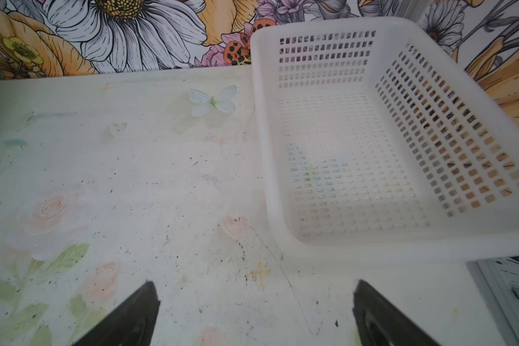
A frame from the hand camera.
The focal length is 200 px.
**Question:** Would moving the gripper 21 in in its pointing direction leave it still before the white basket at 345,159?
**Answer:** No.

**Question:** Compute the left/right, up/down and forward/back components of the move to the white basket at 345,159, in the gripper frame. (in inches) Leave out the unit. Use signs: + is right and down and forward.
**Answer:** [+5.8, +1.2, +9.1]

